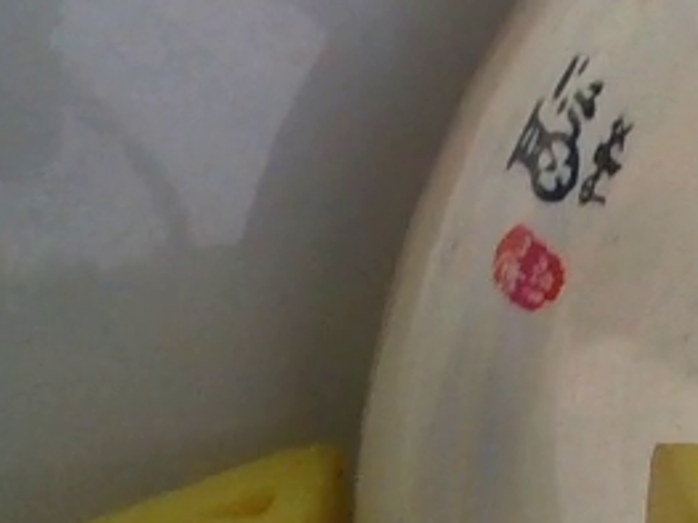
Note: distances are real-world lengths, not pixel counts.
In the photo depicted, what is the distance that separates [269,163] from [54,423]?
0.027 m

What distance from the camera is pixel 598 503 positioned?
110 millimetres

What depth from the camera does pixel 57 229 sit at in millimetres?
88

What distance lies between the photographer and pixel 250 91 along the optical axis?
0.300 ft

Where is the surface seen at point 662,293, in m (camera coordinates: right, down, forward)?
(0.033, 0.003, 0.109)

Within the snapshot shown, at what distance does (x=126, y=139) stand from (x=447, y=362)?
33 millimetres

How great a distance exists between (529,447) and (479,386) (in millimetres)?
11

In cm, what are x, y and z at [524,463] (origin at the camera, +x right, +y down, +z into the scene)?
(1.7, 2.0, 10.5)

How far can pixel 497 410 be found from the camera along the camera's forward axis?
0.101 m

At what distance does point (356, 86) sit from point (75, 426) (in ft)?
0.122

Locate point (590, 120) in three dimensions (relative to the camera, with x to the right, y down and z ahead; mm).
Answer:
(23, -14, 99)

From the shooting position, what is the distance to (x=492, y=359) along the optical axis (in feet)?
0.325

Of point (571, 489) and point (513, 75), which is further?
point (571, 489)

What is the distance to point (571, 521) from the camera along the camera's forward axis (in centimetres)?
10.9

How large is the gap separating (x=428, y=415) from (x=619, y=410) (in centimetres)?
2.9

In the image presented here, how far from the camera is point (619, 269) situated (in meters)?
0.106

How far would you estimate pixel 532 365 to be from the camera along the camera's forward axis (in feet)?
0.337

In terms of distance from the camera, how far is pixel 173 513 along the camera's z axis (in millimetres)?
83

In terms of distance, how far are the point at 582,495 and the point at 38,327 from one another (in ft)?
0.183
